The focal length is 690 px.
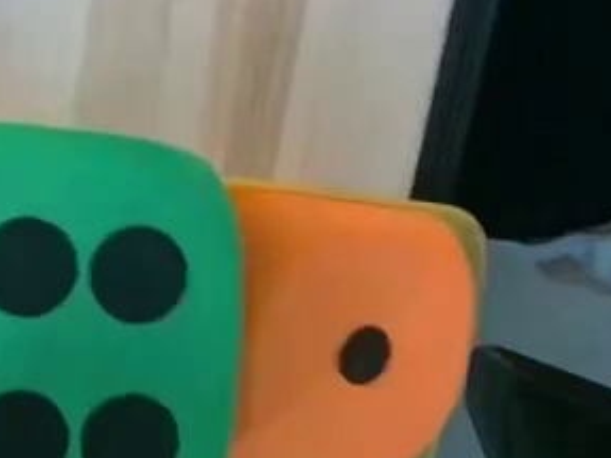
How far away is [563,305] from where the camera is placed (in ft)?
5.007

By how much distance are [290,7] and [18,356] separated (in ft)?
0.542

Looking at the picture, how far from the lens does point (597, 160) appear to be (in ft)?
2.037

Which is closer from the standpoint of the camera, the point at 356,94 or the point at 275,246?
the point at 275,246

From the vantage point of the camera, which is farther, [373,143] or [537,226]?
[537,226]

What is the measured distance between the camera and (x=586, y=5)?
571 millimetres

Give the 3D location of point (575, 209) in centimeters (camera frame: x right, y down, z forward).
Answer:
(22.3, -1.5, 63.9)

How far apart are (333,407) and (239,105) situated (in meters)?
0.115

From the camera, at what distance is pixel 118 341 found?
15.1 centimetres

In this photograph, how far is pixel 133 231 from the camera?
0.488 ft

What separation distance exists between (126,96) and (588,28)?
1.482ft

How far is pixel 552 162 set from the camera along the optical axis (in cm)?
61.0

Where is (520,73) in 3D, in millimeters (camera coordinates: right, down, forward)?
(159, -118, 573)

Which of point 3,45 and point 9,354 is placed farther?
point 3,45

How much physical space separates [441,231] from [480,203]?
16.90 inches

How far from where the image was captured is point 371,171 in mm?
286

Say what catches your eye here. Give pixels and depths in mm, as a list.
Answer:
- green die (13, 363): 142 mm
- orange-red die (352, 363): 192 mm

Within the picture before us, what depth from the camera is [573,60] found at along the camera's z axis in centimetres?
58.2
